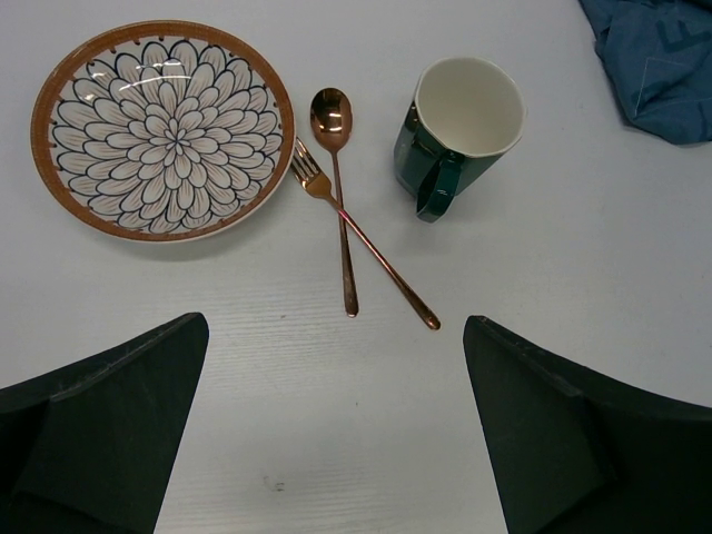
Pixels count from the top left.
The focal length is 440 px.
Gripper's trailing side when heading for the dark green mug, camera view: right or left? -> left
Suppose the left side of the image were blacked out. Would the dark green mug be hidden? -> no
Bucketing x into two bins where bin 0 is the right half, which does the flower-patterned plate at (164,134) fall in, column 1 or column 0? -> column 1
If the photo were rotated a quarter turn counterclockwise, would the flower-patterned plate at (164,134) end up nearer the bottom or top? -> bottom
